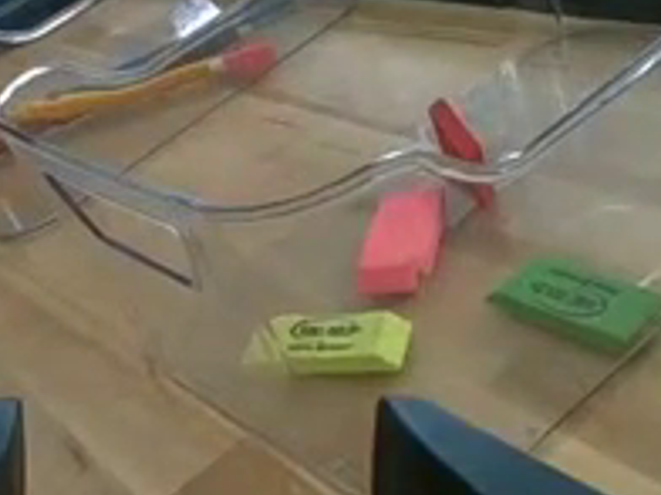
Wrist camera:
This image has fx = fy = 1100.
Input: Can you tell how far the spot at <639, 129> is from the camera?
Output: It's about 406 mm away.
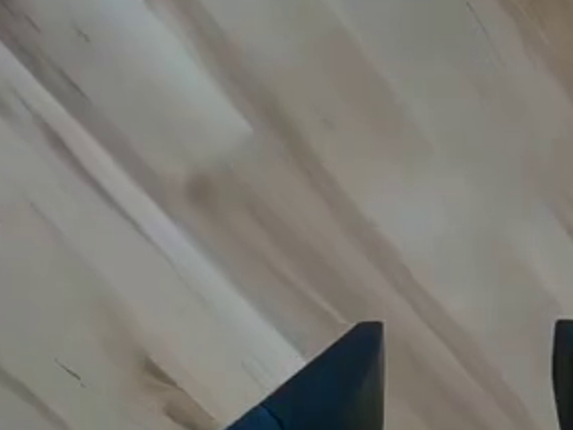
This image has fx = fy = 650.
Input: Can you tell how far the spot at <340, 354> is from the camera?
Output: It's about 89 mm away.
